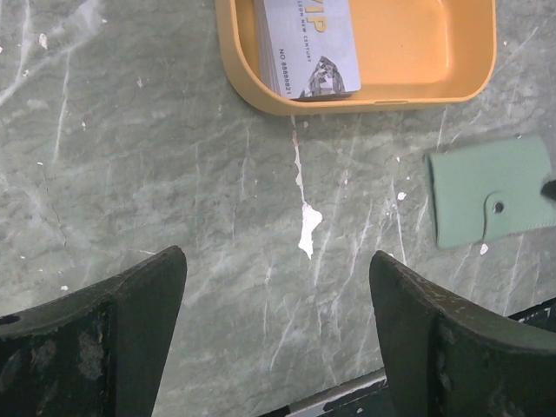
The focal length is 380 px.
Q1. At what distance from the camera does the surface at column 140, row 148 appear, in millimetres? Leave out the unit.
A1. 218

Q2. At what distance from the camera does the surface at column 353, row 102 appear, in millimetres? Leave out the unit.
A2. 217

Q3. At what distance from the camera does the surface at column 279, row 193 appear, in millimetres? Leave out the unit.
A3. 251

Q4. At what distance from the camera does the surface at column 480, row 150 appear, in millimetres? Leave out the unit.
A4. 302

Q5. At what distance from the camera does the surface at column 5, row 252 appear, in millimetres? Leave out the unit.
A5. 197

